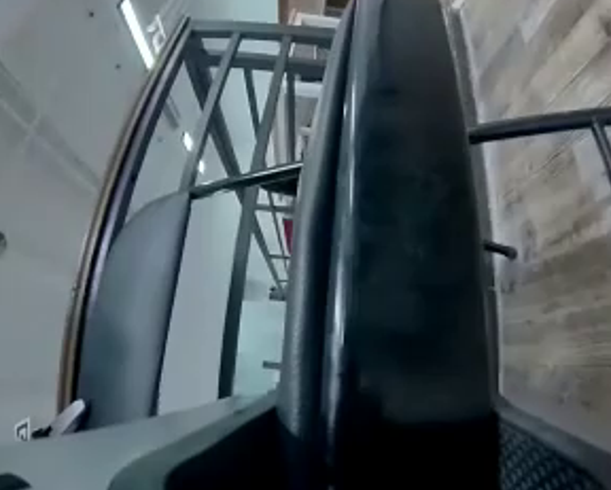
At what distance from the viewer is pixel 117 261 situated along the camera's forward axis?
29.37 inches

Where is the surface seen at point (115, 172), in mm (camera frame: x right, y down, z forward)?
(-509, -186, 816)

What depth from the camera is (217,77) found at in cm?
93.9

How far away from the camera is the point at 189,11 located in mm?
4126

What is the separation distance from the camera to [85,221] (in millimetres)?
3720

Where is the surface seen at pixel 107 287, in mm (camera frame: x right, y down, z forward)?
(-475, 99, 733)

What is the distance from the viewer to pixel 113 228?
2.580 feet

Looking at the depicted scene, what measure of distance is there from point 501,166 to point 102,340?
3.337ft

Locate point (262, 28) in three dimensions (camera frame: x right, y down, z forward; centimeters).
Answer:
(-17.8, -74.6, 100.7)

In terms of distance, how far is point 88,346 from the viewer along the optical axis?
698mm

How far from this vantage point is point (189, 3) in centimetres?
407.7

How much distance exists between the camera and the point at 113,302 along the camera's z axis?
0.71m

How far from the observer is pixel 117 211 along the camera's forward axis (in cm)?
79.8
